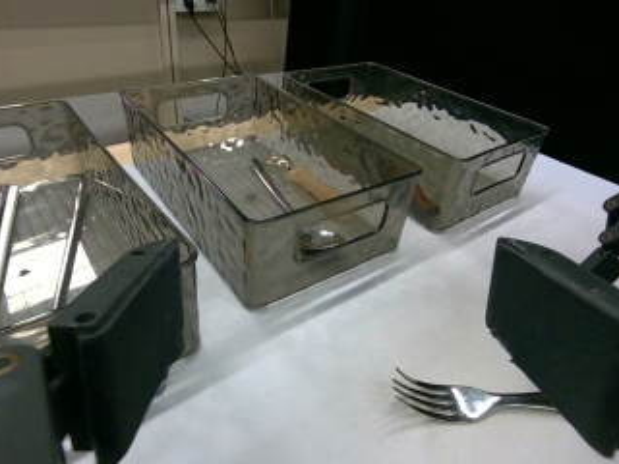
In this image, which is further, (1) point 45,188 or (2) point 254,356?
(1) point 45,188

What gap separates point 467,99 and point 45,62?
107.9cm

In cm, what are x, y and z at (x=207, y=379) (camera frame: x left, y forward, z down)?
(6.0, 24.4, 8.7)

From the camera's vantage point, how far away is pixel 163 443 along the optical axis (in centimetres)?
21.2

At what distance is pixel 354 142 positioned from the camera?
376 mm

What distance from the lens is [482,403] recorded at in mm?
249

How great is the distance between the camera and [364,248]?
33.1 centimetres

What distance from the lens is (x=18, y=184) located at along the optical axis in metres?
0.38

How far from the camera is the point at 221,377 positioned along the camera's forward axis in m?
0.25

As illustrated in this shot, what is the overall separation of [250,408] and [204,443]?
0.03 metres

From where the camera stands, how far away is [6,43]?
1.00 metres

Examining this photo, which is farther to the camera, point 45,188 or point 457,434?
point 45,188

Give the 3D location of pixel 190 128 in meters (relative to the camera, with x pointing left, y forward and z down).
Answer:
(0.134, 0.470, -0.117)

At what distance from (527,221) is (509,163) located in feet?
0.20

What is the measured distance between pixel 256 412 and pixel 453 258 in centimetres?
21.6

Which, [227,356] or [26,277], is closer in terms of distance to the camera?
[227,356]

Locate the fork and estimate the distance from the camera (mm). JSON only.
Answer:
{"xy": [445, 399], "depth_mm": 247}

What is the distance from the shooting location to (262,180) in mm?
435
